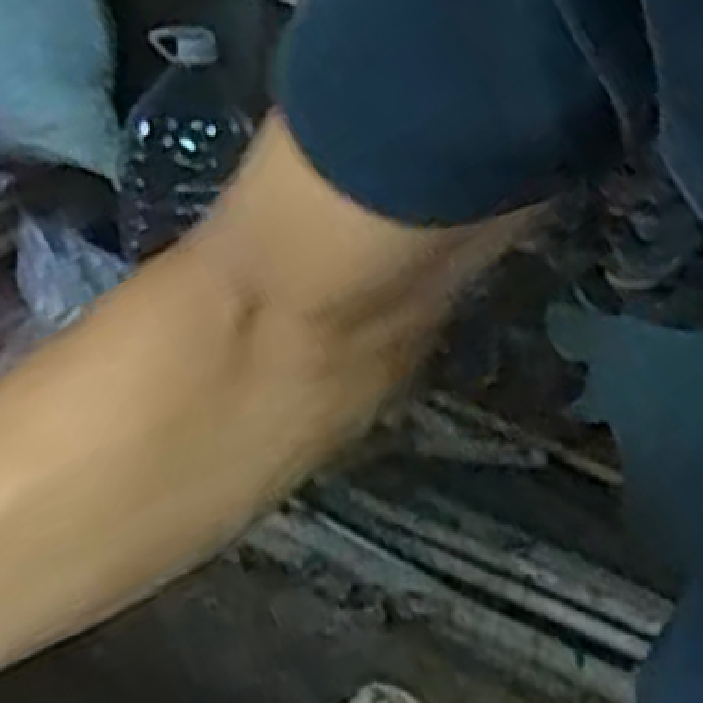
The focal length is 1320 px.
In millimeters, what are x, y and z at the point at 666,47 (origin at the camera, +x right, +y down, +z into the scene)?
(55, -54, 238)

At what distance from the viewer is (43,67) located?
165.9 cm

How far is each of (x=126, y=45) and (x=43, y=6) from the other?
5.45 inches

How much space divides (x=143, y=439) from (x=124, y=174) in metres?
1.405

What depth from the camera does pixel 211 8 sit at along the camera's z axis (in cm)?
181.7

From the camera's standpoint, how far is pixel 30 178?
68.65 inches

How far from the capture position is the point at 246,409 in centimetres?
37.9

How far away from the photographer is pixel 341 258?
34.6cm

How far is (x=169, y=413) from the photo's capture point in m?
0.372

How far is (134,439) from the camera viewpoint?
37.0cm

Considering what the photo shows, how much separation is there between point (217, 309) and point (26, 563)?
8.8 centimetres

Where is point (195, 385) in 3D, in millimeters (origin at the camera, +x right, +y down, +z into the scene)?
(-44, 9, 372)

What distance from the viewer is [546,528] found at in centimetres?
172.2

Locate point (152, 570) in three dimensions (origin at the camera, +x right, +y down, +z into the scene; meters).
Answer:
(-0.058, 0.063, 0.386)

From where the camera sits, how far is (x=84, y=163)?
1.732m
